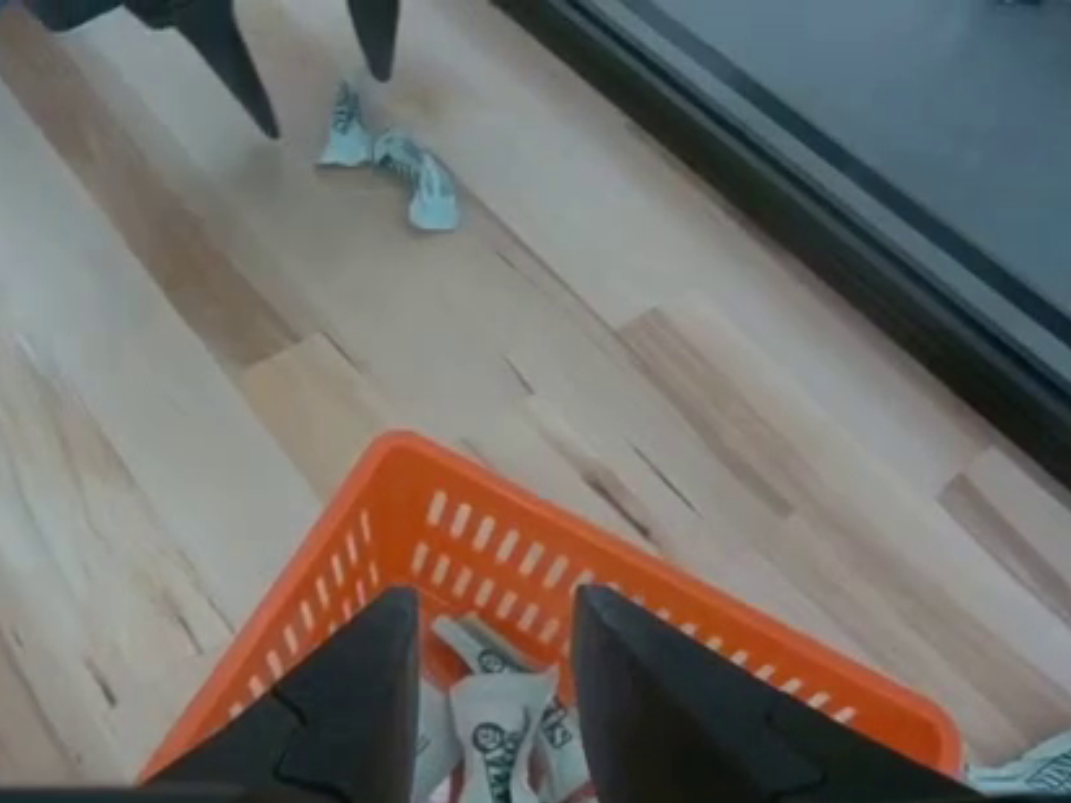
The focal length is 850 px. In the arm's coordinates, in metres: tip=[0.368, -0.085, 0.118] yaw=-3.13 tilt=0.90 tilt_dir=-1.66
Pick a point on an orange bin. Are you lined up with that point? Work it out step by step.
Orange bin: at (360, 544)
Going straight down, the gripper lands at: (397, 800)
Error right in the picture ~ -0.013 m
Error up in the picture ~ 0.055 m
Picture right, in the arm's axes = (cos(yaw), sin(yaw)) = (cos(-3.13), sin(-3.13)) = (-1.000, -0.012)
Picture up, in the arm's axes = (-sin(yaw), cos(yaw)) = (0.012, -1.000)
Move = error right * picture right + error up * picture up = -0.013 * (-1.000, -0.012) + 0.055 * (0.012, -1.000) = (0.014, -0.055) m
Goal = tip + move = (0.368, -0.085) + (0.014, -0.055) = (0.382, -0.140) m
Length of the move = sqrt(0.014**2 + (-0.055)**2) = 0.057 m
Lined up (within 0.02 m)? 0.057 >= 0.02, so no
